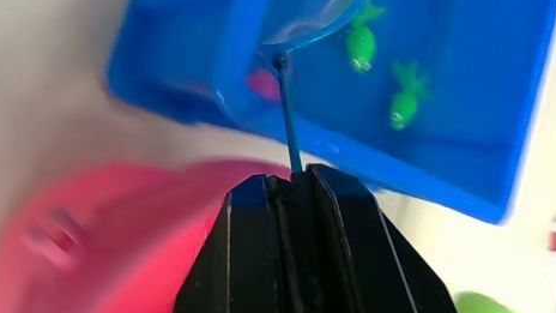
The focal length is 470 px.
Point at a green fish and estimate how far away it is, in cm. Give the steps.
Pixel: (404, 104)
Opposite edges: (407, 124), (411, 62)
Span in pixels = √((411 − 407)² + (124 − 62)²) = 62 px
Physical span ≈ 3.6 cm
Distance = focal length × physical span ÷ span in pixels = 470 × 3.6 ÷ 62 = 27.3 cm
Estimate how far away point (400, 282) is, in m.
0.061
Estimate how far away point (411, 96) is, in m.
0.267
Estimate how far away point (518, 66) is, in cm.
23.8
